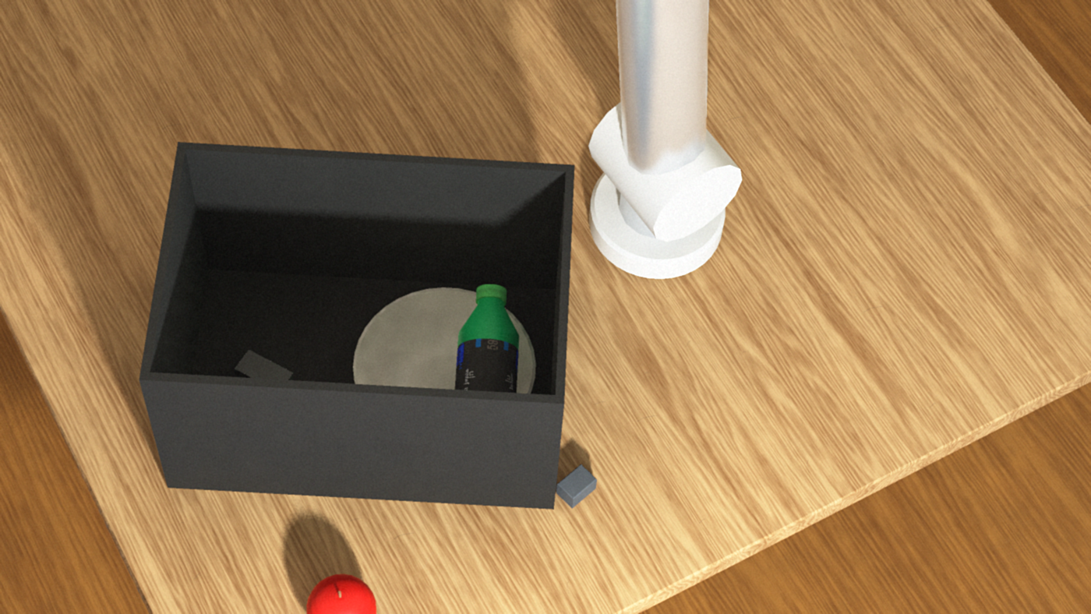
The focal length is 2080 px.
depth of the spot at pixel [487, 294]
Looks like 204 cm.
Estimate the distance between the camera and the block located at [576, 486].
It's 204 cm away.
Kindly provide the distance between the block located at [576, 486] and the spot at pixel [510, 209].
About 28 cm.
